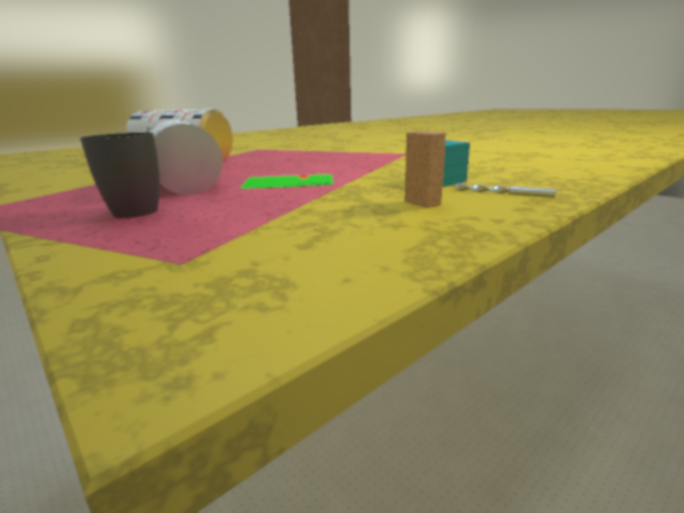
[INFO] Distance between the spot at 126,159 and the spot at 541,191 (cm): 29.9
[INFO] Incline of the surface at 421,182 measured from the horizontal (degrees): 90
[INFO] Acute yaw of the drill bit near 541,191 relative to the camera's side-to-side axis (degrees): 26
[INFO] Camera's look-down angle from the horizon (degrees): 22
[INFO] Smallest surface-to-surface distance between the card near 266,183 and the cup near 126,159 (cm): 7.7
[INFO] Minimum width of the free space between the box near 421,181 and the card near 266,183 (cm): 8.8
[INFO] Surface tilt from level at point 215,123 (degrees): 90
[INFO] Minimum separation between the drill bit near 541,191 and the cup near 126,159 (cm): 23.3
